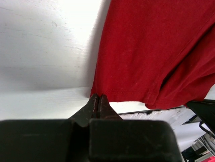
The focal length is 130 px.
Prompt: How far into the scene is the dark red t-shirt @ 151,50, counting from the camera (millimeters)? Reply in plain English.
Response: From the lens, the dark red t-shirt @ 151,50 is about 147 millimeters away.

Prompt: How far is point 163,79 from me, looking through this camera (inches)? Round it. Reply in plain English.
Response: Looking through the camera, point 163,79 is about 8 inches away.

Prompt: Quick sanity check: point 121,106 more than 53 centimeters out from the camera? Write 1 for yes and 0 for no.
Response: 0

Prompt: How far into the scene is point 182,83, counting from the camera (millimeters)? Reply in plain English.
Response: The distance from the camera to point 182,83 is 204 millimeters.

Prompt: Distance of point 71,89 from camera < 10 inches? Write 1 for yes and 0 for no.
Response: 1

